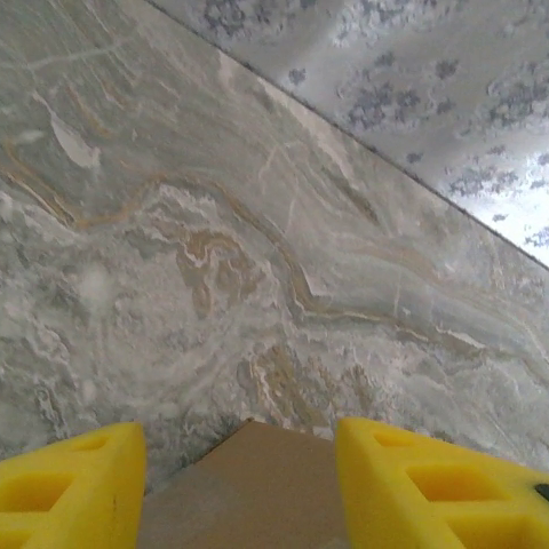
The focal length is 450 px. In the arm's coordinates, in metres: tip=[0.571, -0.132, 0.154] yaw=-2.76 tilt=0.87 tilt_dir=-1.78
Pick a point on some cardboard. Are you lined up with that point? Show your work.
Cardboard: pixel (269, 474)
Spot straight below the gripper: (80, 413)
Offset right in the picture ≈ 0.065 m
Offset up in the picture ≈ -0.023 m
Picture right, in the arm's axes = (cos(yaw), sin(yaw)) = (cos(-2.76), sin(-2.76)) = (-0.928, -0.372)
Picture up, in the arm's axes = (-sin(yaw), cos(yaw)) = (0.372, -0.928)
Move = offset right · picture right + offset up · picture up = 0.065 · (-0.928, -0.372) + (-0.023) · (0.372, -0.928) = (-0.069, -0.003) m
Goal = tip + move = (0.571, -0.132) + (-0.069, -0.003) = (0.502, -0.135) m
Length of the move = √((-0.069)² + (-0.003)²) = 0.069 m
Lined up (within 0.02 m)? 0.069 ≥ 0.02, so no
